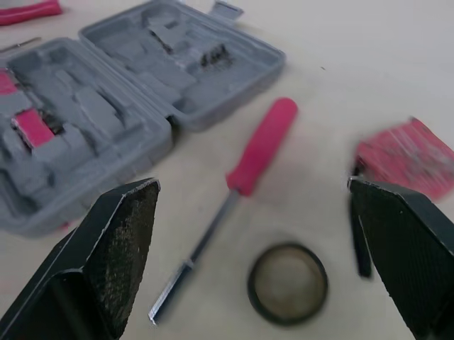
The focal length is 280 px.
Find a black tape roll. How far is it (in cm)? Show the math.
Location: (288, 283)
Edges: (259, 313), (316, 256)
Apparent size = √((316 − 259)² + (313 − 256)²) = 81 px
True size ≈ 4.7 cm
Depth = focal length × true size ÷ apparent size = 280 × 4.7 ÷ 81 = 16.2 cm
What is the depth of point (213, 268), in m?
0.164
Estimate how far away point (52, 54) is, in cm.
27.9
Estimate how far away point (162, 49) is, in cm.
30.5
